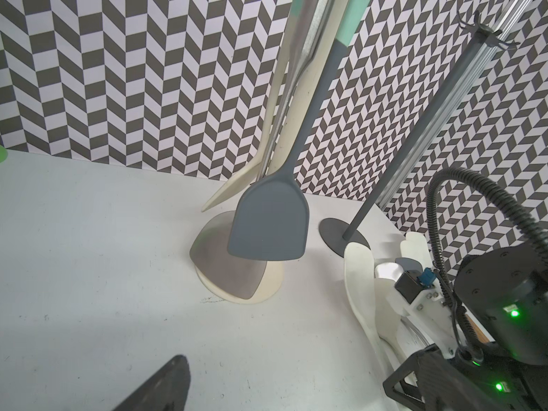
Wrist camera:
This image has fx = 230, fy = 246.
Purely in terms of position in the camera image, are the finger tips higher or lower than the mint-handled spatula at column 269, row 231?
Lower.
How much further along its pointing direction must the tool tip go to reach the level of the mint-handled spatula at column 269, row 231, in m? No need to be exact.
About 0.18m.
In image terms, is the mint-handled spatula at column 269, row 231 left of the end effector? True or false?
True.
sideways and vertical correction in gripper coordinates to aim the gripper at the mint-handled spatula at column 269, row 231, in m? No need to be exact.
0.02m left, then 0.04m down.
